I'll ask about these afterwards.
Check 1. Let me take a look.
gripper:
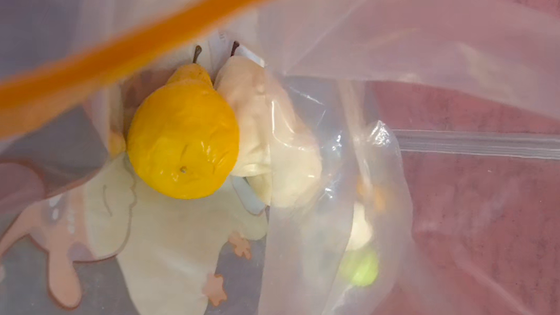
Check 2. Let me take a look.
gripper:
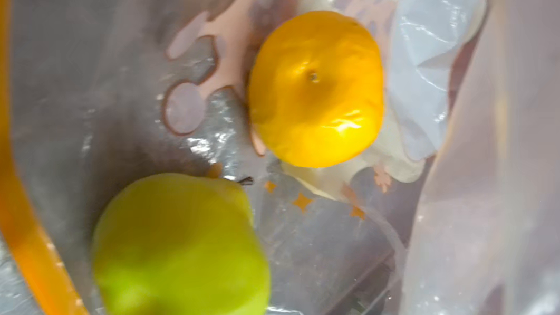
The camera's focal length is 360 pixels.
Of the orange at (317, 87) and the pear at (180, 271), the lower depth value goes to the pear.
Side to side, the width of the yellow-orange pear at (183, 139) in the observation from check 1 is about 6.9 cm.
